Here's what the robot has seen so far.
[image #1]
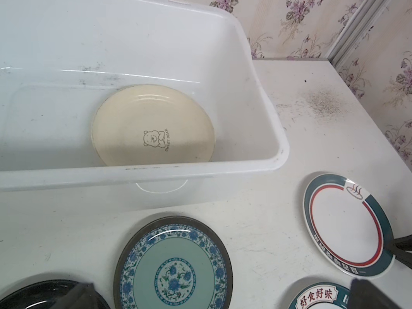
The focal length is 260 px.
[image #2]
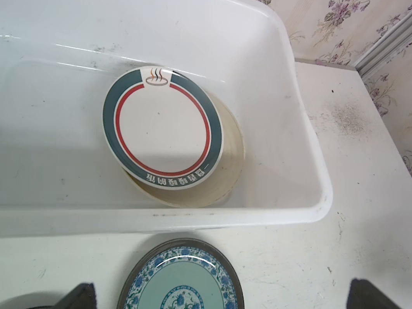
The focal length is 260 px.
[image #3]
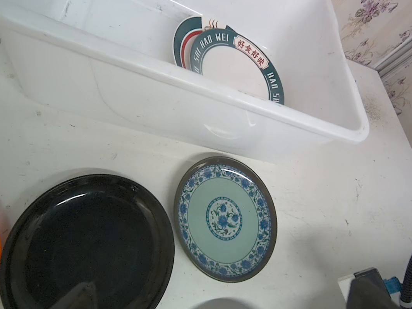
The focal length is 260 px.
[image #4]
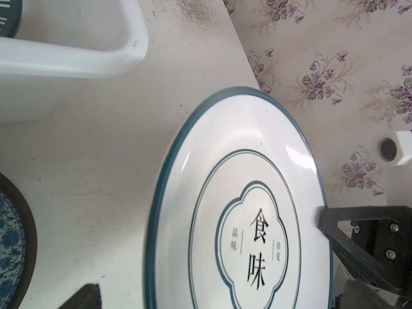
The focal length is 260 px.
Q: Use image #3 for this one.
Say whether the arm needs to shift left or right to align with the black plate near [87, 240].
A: Left.
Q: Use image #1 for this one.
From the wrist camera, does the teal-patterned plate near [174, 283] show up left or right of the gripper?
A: Left.
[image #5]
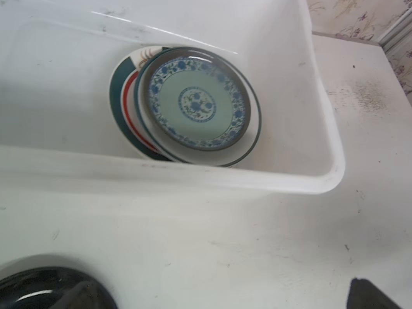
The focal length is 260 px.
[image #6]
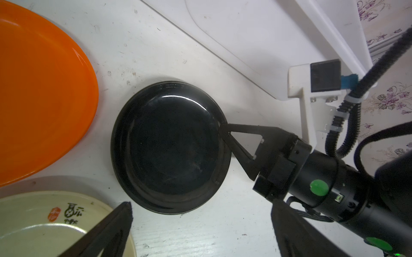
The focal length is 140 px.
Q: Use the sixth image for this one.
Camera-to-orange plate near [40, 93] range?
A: 13.2 centimeters.
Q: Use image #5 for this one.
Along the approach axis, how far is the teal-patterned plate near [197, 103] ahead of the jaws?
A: 30.0 centimeters.
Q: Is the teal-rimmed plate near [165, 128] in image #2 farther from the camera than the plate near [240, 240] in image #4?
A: Yes.
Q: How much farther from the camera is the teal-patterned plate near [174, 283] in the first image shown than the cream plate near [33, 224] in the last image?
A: 23.0 centimeters.
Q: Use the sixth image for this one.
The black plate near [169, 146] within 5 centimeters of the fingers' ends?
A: No.
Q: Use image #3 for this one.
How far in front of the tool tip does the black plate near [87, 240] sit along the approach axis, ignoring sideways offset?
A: 12.9 centimeters.
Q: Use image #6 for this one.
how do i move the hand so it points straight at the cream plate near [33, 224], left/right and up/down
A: Left 13.2 centimeters; down 2.6 centimeters.
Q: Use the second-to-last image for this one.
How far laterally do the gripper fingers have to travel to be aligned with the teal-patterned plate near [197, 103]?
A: Left 4.0 centimeters.
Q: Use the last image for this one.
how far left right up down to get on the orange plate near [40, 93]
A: Left 14.9 centimeters; up 5.4 centimeters.
